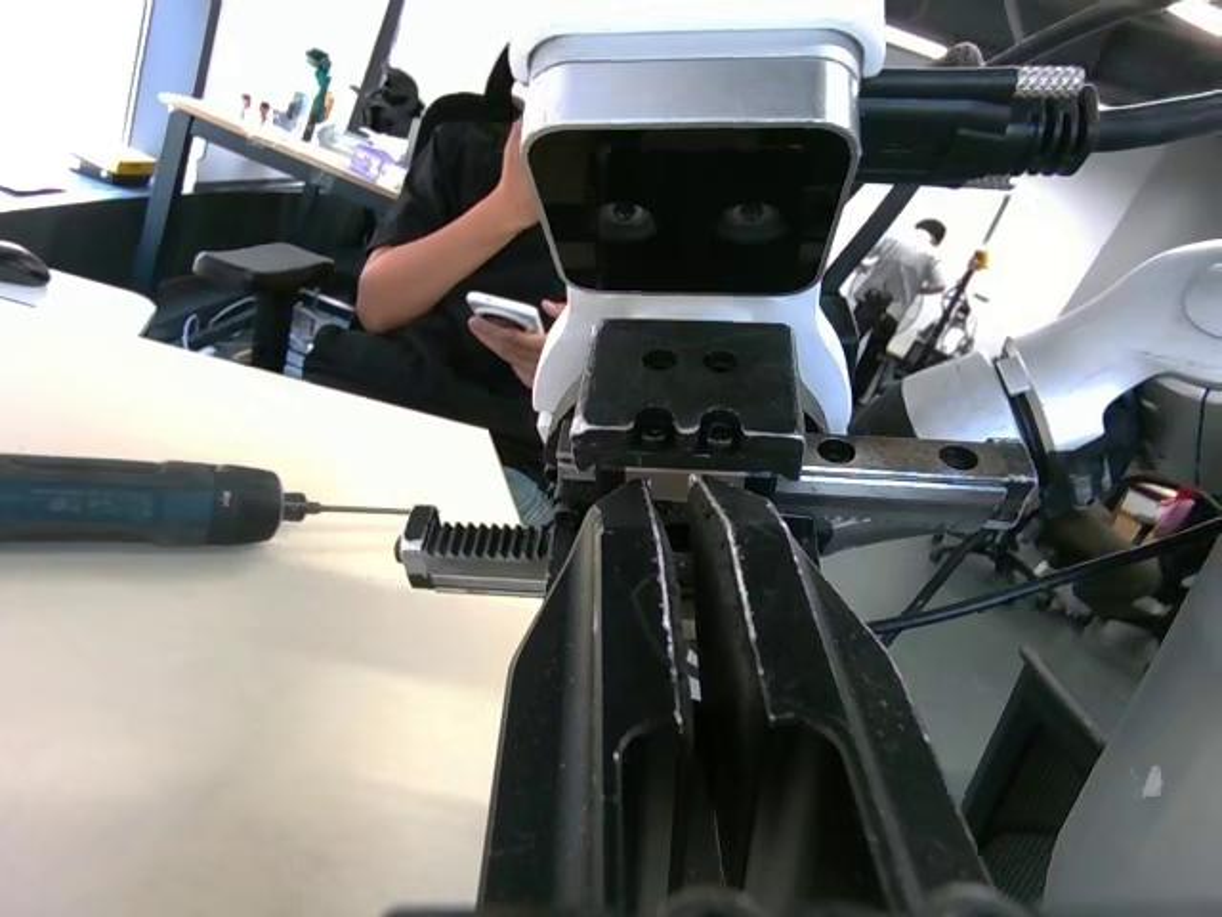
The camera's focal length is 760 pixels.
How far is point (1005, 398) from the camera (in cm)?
26.5
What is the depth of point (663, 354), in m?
0.125
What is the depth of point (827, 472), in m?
0.132
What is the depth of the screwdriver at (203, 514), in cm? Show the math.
True span ≈ 3.7 cm
Edge pixels: (203, 544), (205, 464)
Span in pixels = sqrt((205 - 203)^2 + (544 - 464)^2) = 80 px
Depth = focal length * true span / span in pixels = 760 * 3.7 / 80 = 35.1 cm
